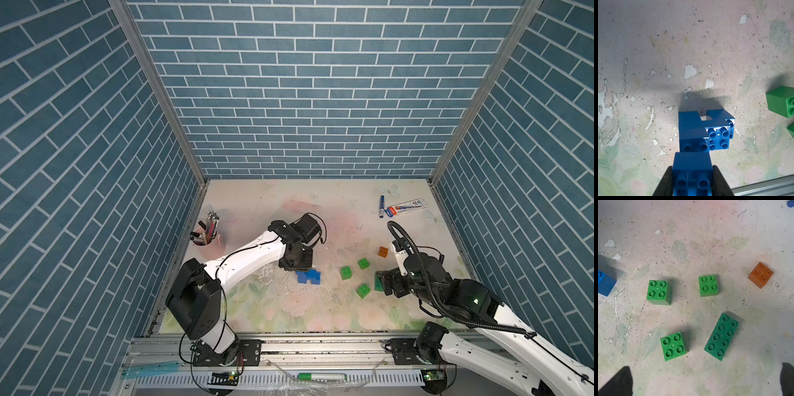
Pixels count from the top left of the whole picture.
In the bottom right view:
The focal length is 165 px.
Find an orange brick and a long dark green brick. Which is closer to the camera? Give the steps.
Orange brick: pixel (760, 274), depth ≈ 29.3 cm
Long dark green brick: pixel (721, 336), depth ≈ 26.3 cm
Depths: 26.3 < 29.3
Closer: long dark green brick
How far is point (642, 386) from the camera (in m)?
0.260
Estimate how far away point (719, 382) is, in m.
0.261
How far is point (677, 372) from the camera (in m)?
0.266
